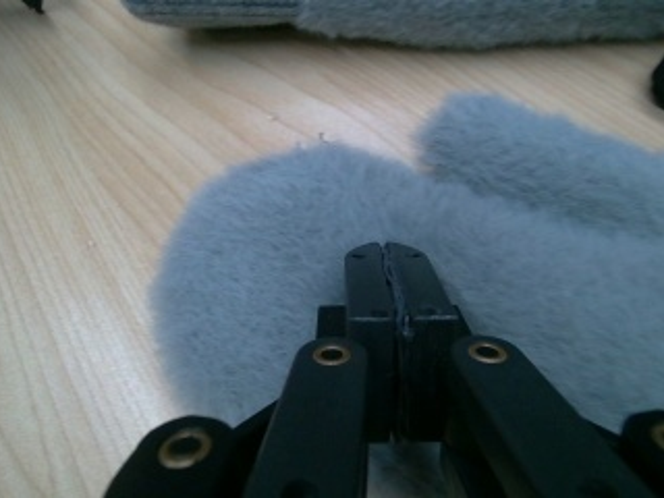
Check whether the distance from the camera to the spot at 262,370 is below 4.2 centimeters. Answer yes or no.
no
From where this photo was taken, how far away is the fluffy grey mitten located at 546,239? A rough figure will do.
11 centimeters
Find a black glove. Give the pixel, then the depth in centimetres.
black glove not found
